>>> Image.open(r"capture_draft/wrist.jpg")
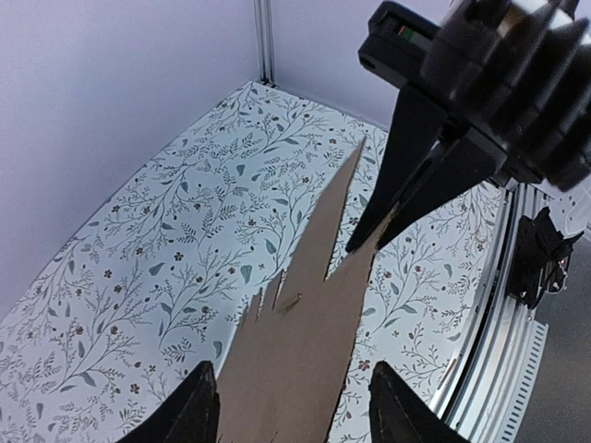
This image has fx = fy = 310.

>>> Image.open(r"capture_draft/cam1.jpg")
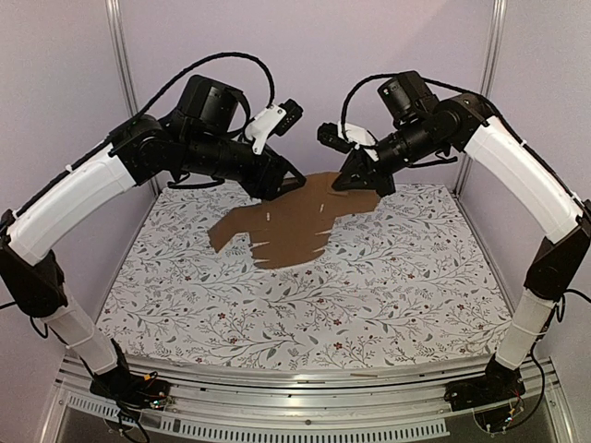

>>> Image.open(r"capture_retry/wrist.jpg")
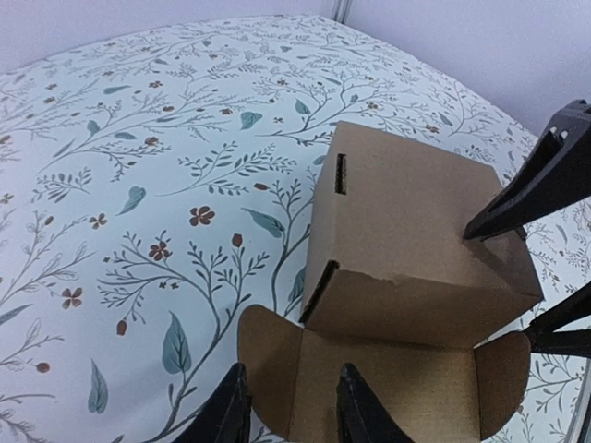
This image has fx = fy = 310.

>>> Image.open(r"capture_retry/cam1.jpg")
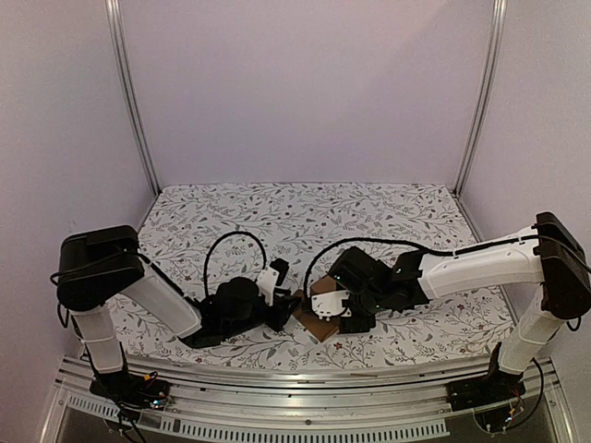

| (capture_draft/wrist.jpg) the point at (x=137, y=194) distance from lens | 59.7 cm |
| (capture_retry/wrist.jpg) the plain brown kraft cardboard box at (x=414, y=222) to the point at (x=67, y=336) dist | 17.8 cm |
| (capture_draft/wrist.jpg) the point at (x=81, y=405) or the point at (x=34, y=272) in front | the point at (x=81, y=405) |
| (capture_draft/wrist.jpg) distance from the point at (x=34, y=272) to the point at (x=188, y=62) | 54.7 cm |
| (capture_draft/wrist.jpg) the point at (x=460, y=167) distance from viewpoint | 10.8 cm |
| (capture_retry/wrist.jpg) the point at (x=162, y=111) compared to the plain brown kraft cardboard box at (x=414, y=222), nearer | the plain brown kraft cardboard box at (x=414, y=222) |
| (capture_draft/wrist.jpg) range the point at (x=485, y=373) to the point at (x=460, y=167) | 46.3 cm |
